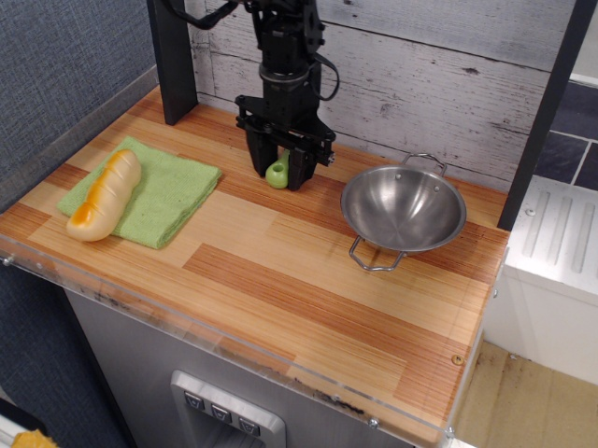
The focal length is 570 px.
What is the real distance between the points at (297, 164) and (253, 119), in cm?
5.9
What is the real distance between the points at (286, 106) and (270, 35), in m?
0.059
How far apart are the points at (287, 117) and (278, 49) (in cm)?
5.6
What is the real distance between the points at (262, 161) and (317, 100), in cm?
7.7
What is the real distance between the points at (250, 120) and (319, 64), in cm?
7.9
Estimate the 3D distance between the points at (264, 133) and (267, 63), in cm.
7.5
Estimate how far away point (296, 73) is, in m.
0.447
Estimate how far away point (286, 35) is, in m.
0.424
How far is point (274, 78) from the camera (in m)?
0.441
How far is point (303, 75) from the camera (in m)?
0.447
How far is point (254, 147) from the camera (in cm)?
50.8
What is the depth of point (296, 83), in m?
0.446
